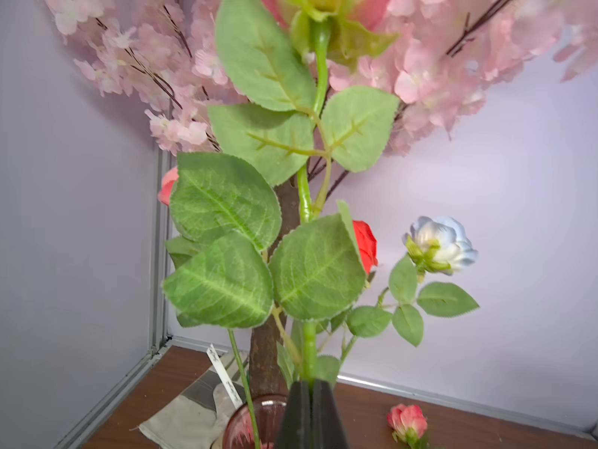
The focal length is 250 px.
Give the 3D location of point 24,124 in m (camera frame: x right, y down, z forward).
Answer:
(-0.328, -0.111, 0.325)

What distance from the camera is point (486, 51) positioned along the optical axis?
20.0 cm

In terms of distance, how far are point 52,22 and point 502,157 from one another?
0.747m

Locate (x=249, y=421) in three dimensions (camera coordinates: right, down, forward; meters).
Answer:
(-0.052, 0.196, 0.257)

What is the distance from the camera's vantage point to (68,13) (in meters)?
0.308

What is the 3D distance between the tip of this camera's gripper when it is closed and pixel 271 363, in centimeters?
33.7

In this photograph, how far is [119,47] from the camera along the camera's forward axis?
0.331 metres

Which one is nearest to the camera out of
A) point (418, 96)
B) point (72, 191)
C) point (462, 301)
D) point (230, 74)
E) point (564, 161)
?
point (230, 74)

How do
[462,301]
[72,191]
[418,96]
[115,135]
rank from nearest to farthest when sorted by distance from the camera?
[418,96]
[462,301]
[72,191]
[115,135]

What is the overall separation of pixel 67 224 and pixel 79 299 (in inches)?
4.79

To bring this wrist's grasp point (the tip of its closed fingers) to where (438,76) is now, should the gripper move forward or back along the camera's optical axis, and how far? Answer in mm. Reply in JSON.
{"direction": "forward", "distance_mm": 109}

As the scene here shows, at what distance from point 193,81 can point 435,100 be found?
298mm

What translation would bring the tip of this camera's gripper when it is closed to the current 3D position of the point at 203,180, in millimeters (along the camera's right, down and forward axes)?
(-42, -73, 12)

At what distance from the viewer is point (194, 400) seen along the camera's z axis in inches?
18.55

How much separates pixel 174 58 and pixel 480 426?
35.89 inches

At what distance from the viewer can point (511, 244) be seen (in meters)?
0.547

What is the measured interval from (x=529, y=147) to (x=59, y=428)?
98.4 centimetres

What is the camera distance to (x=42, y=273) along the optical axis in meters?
0.362

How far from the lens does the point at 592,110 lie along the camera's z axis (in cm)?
47.9

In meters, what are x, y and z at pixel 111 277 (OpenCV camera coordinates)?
(-0.357, 0.095, 0.489)

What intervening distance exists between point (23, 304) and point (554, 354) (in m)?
1.053

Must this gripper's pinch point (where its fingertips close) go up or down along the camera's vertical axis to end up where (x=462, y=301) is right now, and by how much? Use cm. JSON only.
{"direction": "down", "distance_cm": 2.6}

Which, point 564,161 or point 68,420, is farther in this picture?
point 564,161

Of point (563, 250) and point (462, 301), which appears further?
point (563, 250)

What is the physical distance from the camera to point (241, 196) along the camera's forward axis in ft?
0.342

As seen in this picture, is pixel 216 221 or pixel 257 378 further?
pixel 257 378

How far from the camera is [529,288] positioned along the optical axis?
1.845 feet
